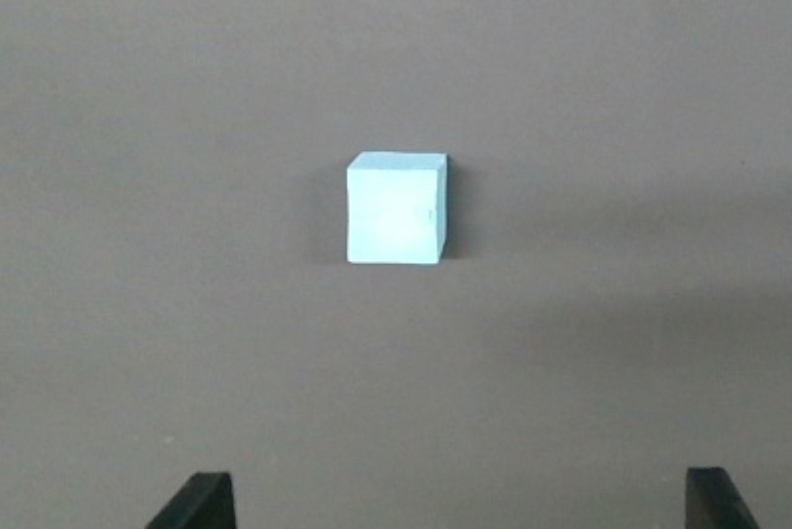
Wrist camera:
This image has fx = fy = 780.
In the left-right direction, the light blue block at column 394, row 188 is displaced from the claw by 6 centimetres to the left.
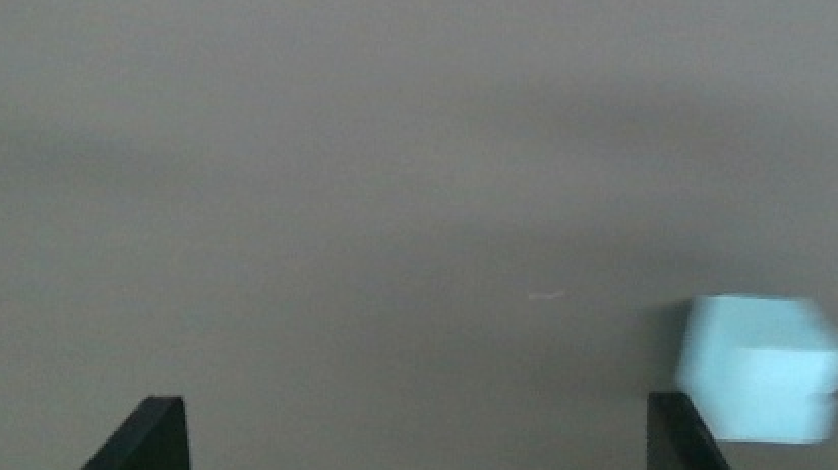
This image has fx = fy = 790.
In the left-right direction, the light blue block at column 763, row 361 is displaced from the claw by 18 centimetres to the right.
